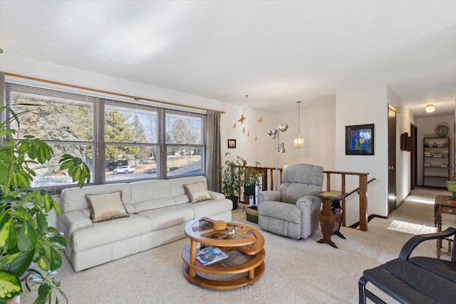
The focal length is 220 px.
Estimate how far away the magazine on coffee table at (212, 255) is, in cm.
227.3
